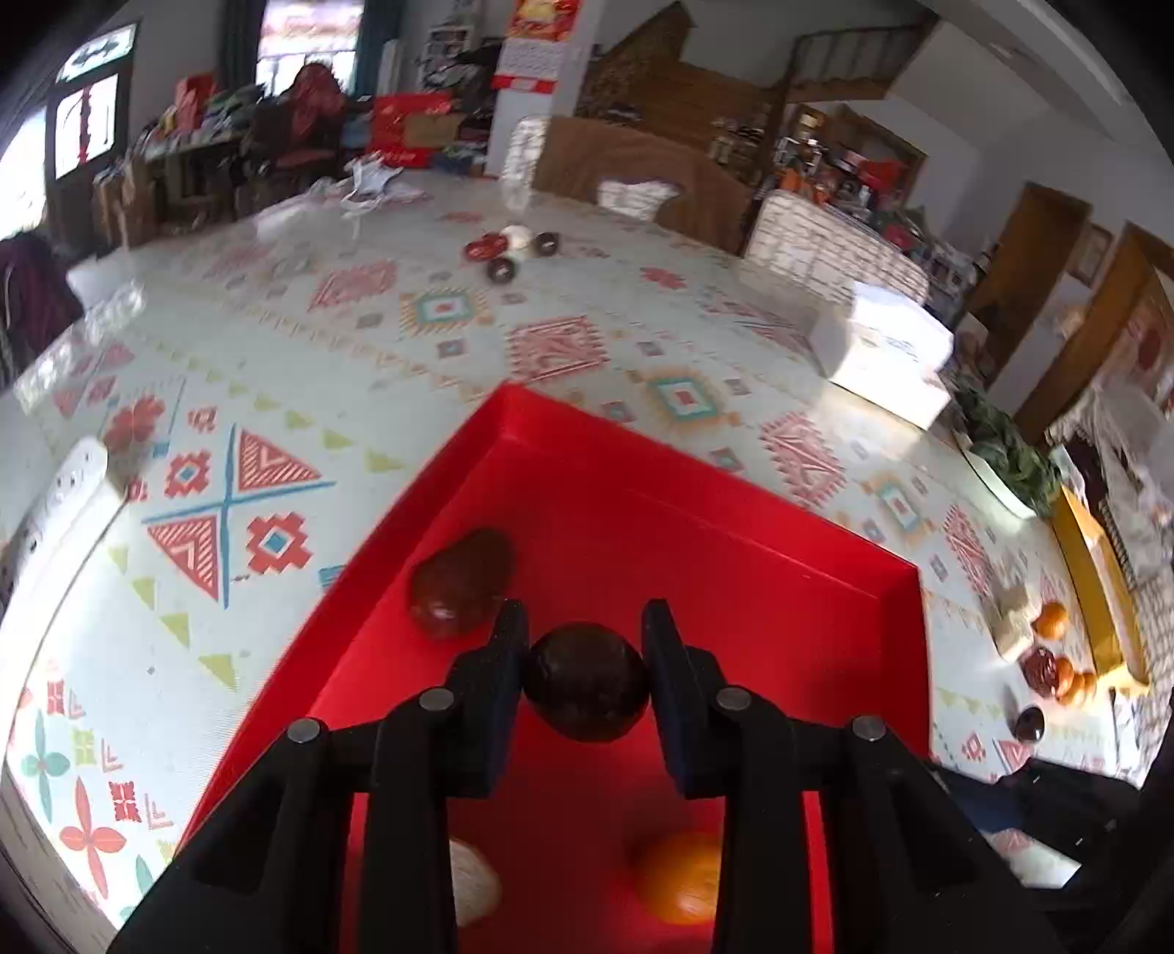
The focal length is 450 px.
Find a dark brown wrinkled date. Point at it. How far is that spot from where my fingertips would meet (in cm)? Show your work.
Where the fingertips would meet: at (585, 612), depth ≈ 13.1 cm
Dark brown wrinkled date: at (458, 588), depth ≈ 14.2 cm
Forward = object depth - fingertip depth = 14.2 - 13.1 = 1.1 cm
Right of the fingertips ≈ -4.1 cm
Down from the fingertips ≈ -0.4 cm
Distance = √(forward² + right² + down²) = √(1.1² + (-4.1)² + (-0.4)²) = 4.3 cm
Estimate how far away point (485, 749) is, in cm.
6.9
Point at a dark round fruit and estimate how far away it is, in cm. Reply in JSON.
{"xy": [585, 680], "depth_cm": 9.4}
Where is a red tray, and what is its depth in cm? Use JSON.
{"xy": [808, 614], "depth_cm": 19.8}
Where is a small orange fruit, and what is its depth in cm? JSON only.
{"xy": [679, 869], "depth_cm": 9.6}
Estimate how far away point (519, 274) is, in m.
0.361
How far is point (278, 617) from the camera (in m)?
0.142
